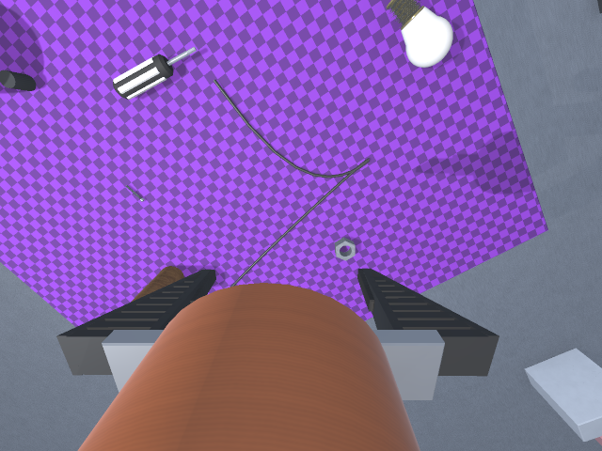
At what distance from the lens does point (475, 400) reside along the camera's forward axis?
151.3cm

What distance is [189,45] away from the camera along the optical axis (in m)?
0.280

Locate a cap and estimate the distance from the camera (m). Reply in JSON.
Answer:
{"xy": [17, 81], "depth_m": 0.272}

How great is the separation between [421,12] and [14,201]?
519 millimetres

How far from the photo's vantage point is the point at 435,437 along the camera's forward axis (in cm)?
162.1

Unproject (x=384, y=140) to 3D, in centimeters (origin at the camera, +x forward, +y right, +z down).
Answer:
(31.5, 10.0, -10.3)

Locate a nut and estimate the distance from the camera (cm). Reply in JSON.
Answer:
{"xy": [347, 254], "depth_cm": 35.7}

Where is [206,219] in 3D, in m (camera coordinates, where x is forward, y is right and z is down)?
(0.347, -0.126, -0.008)

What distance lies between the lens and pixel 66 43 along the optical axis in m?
0.279

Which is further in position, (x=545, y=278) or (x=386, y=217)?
(x=545, y=278)

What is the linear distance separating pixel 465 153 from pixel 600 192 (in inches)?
51.51

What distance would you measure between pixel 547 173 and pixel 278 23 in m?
1.300

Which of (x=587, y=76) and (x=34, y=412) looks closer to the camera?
(x=587, y=76)

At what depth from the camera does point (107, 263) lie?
0.369m

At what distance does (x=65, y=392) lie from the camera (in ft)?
4.805

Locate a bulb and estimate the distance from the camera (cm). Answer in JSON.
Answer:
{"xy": [422, 32], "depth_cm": 24.7}

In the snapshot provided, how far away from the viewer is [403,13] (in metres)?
0.251

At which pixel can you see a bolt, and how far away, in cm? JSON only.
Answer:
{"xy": [135, 194], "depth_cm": 33.2}

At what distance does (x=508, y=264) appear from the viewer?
3.966ft

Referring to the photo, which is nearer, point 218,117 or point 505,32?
point 218,117

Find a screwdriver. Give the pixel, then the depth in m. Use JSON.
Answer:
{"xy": [146, 75], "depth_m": 0.270}

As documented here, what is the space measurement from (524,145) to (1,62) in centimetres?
142.2
